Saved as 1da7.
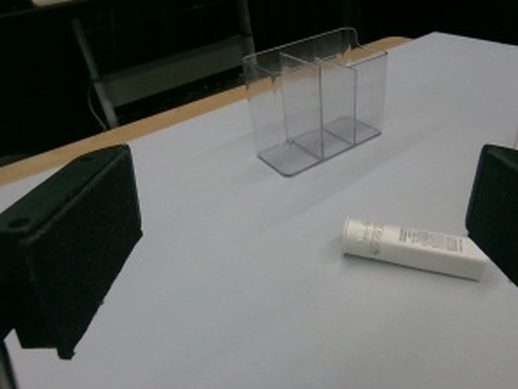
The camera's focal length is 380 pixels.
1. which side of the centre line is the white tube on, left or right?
right
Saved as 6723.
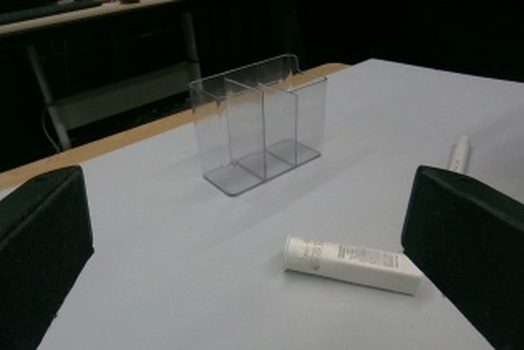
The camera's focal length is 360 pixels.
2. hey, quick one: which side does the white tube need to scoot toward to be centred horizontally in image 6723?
left
